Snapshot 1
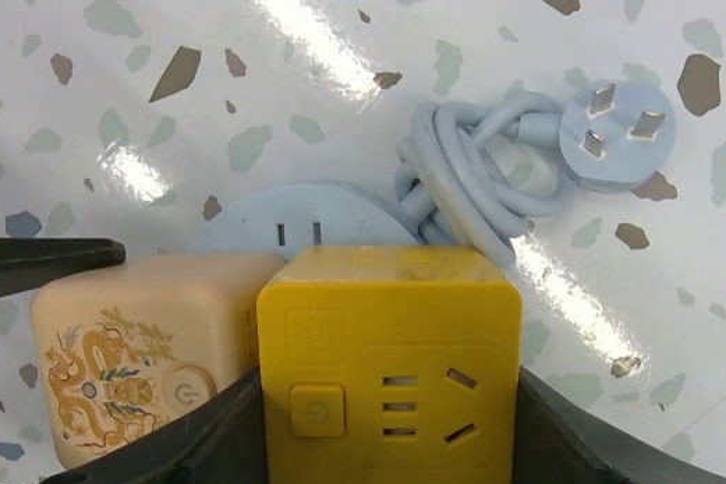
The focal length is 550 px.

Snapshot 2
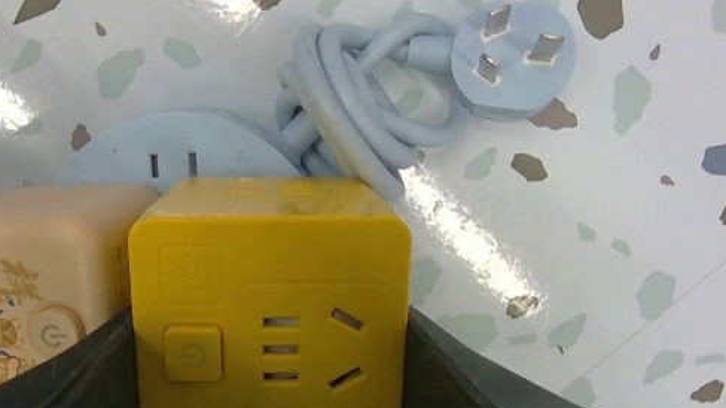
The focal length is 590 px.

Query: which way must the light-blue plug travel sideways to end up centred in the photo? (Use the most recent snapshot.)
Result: left
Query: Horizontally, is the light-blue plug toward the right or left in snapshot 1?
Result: right
